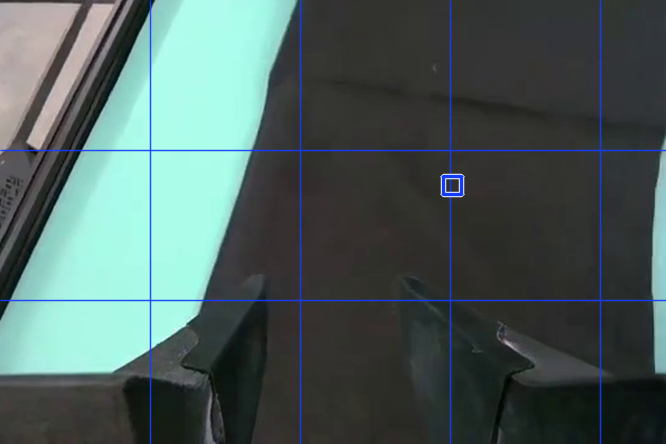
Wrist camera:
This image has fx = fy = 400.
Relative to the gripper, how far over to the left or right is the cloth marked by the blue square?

88 mm right

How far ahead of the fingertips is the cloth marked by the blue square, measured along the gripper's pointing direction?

143 mm

